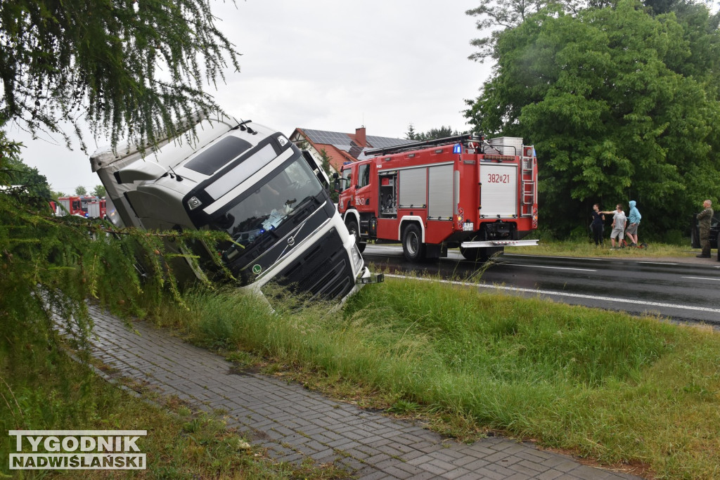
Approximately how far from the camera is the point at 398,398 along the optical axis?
4.95m

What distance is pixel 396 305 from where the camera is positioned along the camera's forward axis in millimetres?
9336

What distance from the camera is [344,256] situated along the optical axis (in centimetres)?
880

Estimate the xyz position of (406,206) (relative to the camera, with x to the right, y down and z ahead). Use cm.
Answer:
(136, -96, 1742)

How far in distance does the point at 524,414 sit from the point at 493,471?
908 millimetres

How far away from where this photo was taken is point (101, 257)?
117 inches

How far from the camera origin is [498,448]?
404 cm

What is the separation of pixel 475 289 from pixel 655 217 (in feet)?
60.9

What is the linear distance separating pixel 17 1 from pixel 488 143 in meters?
14.1

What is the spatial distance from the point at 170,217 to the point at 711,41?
24.2m

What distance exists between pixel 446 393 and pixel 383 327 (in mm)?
3188

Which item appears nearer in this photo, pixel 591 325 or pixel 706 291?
pixel 591 325

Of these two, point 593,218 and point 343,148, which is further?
point 343,148

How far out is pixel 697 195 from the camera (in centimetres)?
2250

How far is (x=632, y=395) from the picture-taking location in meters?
5.00

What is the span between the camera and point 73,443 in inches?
149

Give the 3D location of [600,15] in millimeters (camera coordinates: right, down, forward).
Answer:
(9495, -8844, 23641)

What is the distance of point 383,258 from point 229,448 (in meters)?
14.5

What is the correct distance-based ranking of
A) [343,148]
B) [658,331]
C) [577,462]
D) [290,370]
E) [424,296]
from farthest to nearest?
[343,148]
[424,296]
[658,331]
[290,370]
[577,462]

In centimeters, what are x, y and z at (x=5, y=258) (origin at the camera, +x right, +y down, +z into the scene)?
(-161, 9, 272)

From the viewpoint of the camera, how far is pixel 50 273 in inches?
109

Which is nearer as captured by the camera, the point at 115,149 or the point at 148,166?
the point at 115,149

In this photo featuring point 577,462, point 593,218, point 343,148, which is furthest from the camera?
point 343,148
